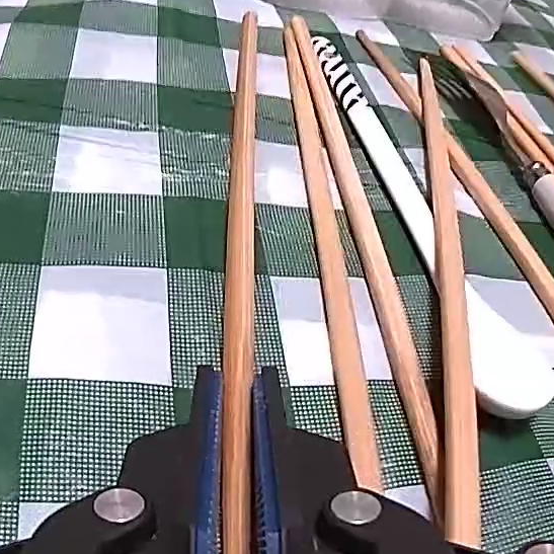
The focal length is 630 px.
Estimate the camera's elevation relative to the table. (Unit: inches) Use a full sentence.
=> The lens's height over the table is 4.6 inches.
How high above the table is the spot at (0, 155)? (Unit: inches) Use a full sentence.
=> Measured up from the table, the spot at (0, 155) is at 0.0 inches.
